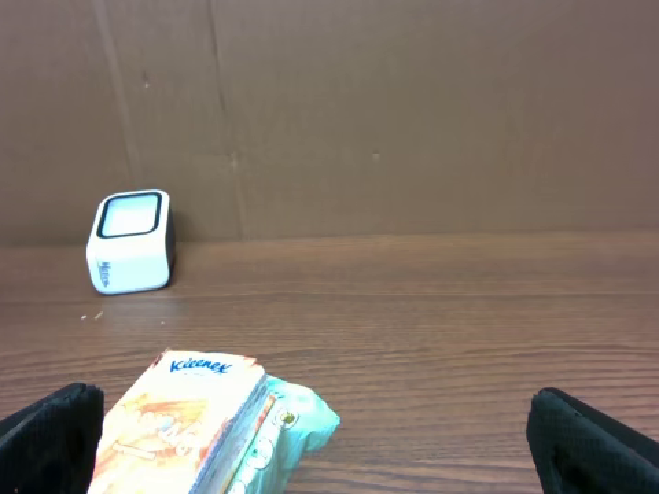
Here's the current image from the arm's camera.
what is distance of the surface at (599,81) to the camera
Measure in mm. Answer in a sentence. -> The camera sees the surface at (599,81) at a depth of 533 mm.
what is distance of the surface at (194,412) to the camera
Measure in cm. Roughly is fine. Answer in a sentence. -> The surface at (194,412) lies at roughly 17 cm from the camera.
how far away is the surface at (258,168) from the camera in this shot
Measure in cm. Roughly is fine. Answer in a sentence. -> The surface at (258,168) is at a depth of 60 cm.
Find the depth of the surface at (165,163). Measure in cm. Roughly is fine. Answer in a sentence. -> Looking through the camera, the surface at (165,163) is about 61 cm away.
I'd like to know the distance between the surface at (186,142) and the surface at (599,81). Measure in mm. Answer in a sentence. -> From the surface at (186,142) to the surface at (599,81) it is 521 mm.
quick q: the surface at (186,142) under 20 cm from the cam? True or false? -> false
